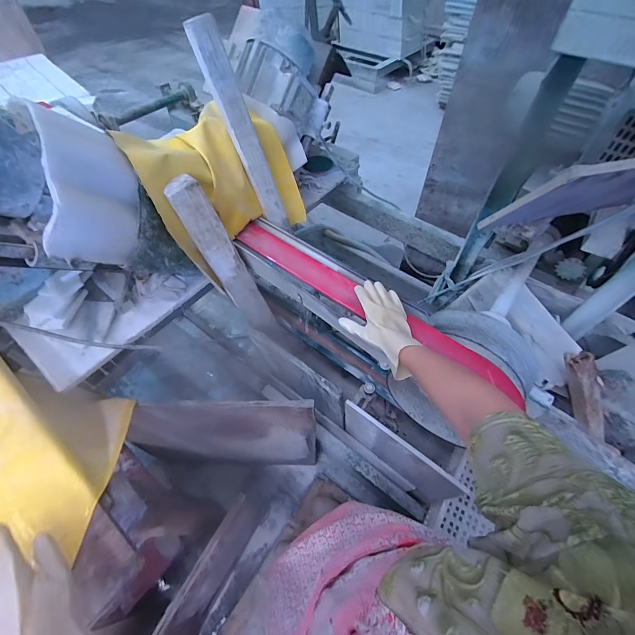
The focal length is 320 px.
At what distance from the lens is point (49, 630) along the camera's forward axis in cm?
31.9

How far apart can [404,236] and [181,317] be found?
3.221 ft

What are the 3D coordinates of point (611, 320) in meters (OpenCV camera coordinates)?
(0.837, 0.010, 0.919)

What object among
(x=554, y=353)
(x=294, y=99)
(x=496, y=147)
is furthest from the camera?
(x=496, y=147)

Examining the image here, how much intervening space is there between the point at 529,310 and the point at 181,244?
96.9 centimetres

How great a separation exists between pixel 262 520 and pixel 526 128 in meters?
1.35

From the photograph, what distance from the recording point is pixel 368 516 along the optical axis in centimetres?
60.9

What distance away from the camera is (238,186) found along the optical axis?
0.75 meters

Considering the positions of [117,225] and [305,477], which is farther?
[305,477]

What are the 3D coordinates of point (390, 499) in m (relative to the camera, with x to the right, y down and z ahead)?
(0.228, 0.571, 1.010)

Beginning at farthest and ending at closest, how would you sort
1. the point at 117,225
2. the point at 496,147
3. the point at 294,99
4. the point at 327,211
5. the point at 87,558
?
the point at 327,211 > the point at 496,147 > the point at 294,99 > the point at 117,225 > the point at 87,558

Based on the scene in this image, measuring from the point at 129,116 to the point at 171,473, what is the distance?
5.132 feet

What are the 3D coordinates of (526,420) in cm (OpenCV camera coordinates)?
(19.6, 9.7, 30.3)

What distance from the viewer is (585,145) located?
2.714 feet

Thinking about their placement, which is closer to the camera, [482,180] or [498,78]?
[498,78]

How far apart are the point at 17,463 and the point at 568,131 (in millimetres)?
1455

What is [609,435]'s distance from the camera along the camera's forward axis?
1.20m

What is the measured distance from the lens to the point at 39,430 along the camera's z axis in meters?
0.53

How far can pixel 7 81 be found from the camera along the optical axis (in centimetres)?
180.1

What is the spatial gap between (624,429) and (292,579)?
1283 millimetres

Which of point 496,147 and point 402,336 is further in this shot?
point 496,147

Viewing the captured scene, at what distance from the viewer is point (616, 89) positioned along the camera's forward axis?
774mm

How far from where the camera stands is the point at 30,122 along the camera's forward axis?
0.49 metres
